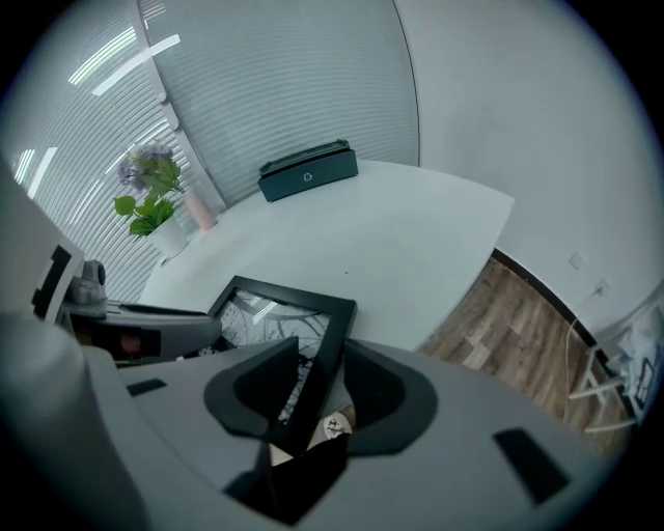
I'd like the distance from the camera to the spot at column 266, row 327. Report lengths in m.
0.127 metres
How do the spot at column 263, row 142 and the spot at column 435, row 175 compare, which is closer to the camera?
the spot at column 435, row 175
How much more distant than the spot at column 387, row 322 is the spot at column 185, row 266? Report lengths in m.
0.168 metres
I'd like the distance from the camera to the spot at column 300, row 224. Report lengths in m.
0.249 metres
